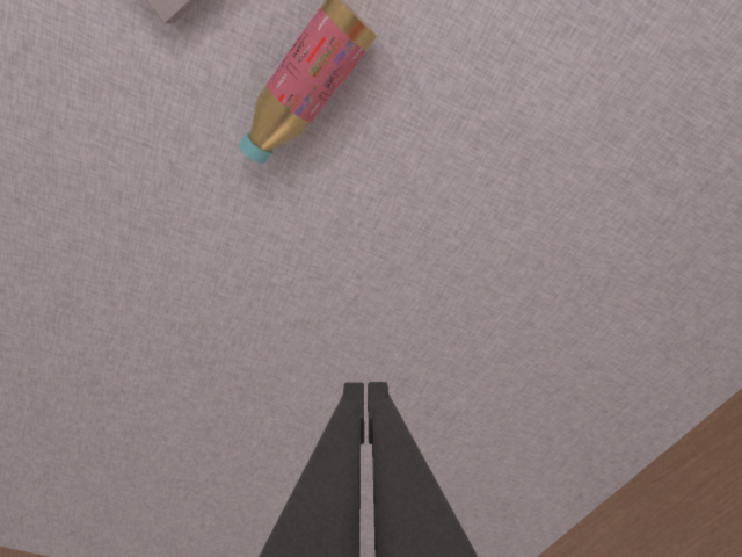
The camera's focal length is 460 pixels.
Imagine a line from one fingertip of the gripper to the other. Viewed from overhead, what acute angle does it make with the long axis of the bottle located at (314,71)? about 49 deg
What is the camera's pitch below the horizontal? about 59 deg
